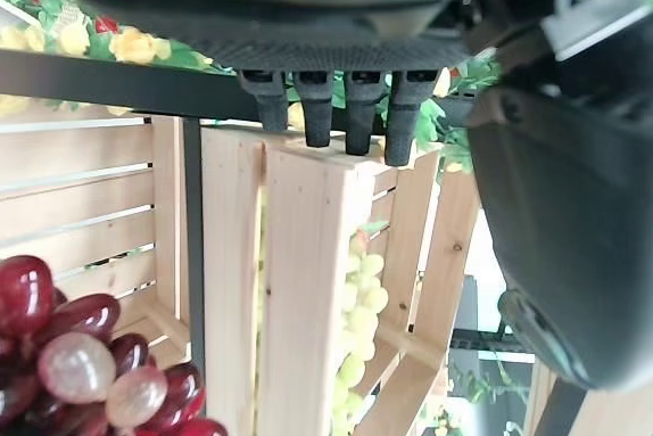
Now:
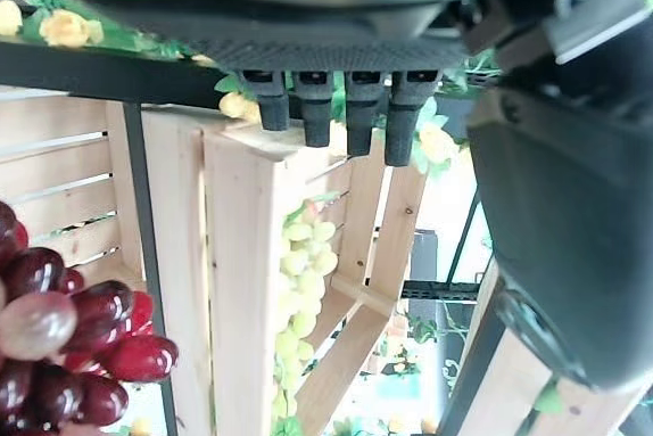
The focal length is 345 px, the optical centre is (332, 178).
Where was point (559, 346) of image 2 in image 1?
on the gripper
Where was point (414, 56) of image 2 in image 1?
on the gripper
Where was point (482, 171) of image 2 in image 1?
on the gripper
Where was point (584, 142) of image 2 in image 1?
on the gripper
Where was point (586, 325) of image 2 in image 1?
on the gripper
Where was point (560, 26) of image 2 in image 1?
on the gripper
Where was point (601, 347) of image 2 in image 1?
on the gripper
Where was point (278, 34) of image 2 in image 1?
on the gripper
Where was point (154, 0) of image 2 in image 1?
on the gripper
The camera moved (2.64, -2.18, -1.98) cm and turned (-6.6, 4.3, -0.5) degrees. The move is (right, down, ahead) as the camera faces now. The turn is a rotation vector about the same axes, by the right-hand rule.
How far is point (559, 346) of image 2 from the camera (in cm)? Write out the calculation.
Same point in image 1: it moves with the camera, so can't triangulate
Depth ~ 8.3 cm
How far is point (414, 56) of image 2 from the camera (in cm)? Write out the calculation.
Same point in image 1: it moves with the camera, so can't triangulate
Depth ~ 7.1 cm
